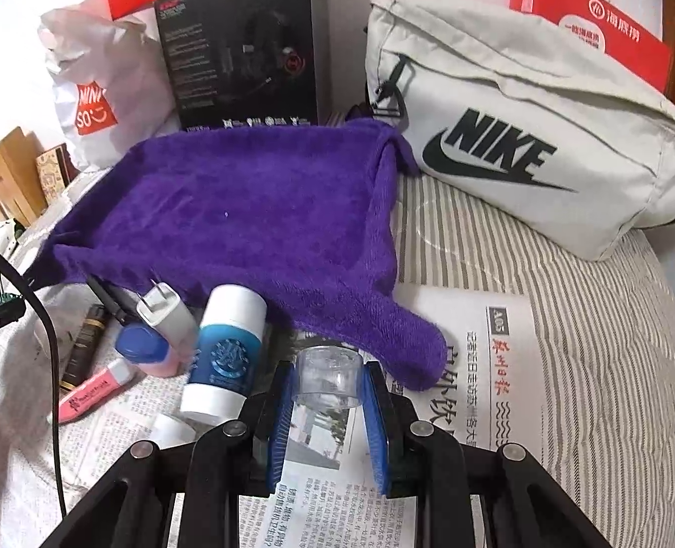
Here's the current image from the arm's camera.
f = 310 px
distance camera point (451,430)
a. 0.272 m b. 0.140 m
b
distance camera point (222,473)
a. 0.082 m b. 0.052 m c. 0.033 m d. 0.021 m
b
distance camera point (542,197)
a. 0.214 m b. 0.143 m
a
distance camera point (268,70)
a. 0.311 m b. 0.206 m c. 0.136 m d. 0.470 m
a
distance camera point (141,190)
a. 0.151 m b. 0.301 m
b
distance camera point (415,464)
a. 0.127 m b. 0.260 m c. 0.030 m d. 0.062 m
d
